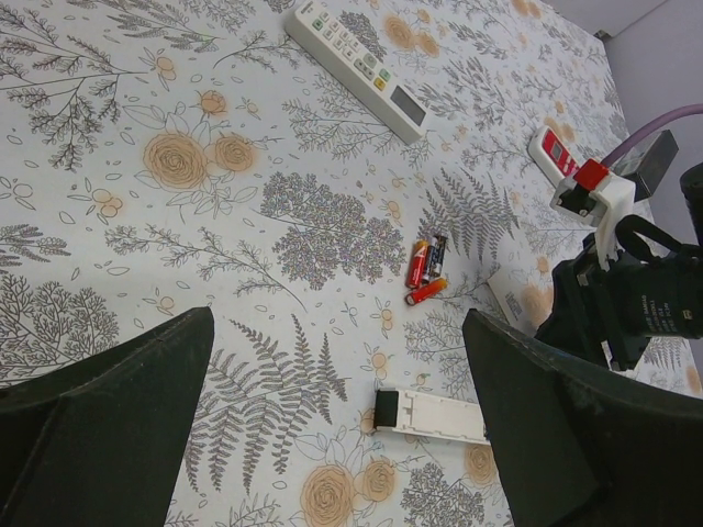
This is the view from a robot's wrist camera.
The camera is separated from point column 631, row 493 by 65 mm.
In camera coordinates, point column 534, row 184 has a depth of 505 mm.
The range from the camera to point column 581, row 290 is 328 mm.
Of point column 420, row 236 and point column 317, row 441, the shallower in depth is point column 317, row 441.
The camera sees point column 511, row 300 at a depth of 426 mm.
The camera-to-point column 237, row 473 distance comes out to 248 mm.
